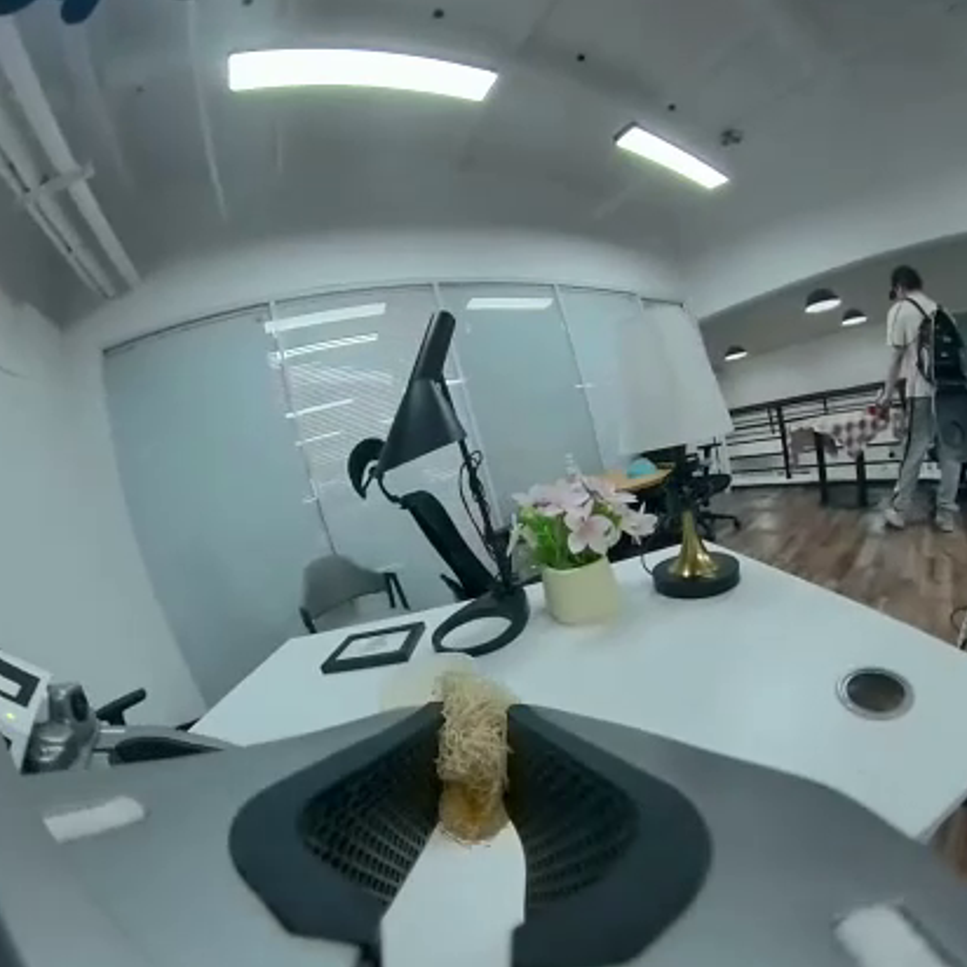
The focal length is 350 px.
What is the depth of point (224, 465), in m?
1.734
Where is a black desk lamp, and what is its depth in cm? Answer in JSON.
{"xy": [425, 425], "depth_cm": 45.7}
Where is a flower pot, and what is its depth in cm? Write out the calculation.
Pixel: (580, 597)
Opposite edges: (545, 600), (619, 587)
Apparent span = sqrt((619 - 545)^2 + (600 - 587)^2) = 75 px
Real span ≈ 10.6 cm
Depth = focal length * real span / apparent span = 350 * 10.6 / 75 = 49.5 cm
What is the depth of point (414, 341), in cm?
217.5
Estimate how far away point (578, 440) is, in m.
2.725
